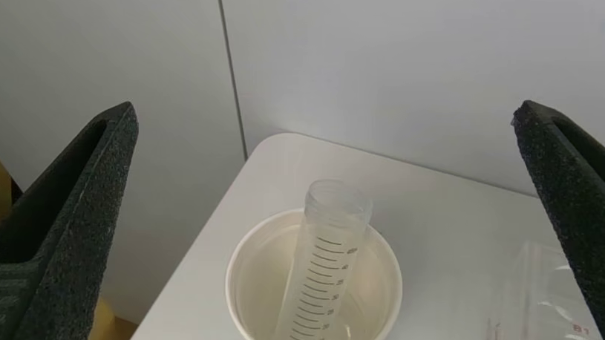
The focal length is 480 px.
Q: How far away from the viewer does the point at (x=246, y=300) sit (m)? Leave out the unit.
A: 0.239
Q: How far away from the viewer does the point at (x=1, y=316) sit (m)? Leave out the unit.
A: 0.066
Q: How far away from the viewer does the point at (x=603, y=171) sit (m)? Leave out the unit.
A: 0.097
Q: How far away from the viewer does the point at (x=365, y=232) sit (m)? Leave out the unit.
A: 0.242
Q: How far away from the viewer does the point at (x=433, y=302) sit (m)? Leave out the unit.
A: 0.333
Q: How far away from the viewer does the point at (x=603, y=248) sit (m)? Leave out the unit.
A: 0.089
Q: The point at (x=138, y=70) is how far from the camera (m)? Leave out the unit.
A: 0.437
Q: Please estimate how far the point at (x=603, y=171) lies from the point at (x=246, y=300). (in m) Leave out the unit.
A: 0.178
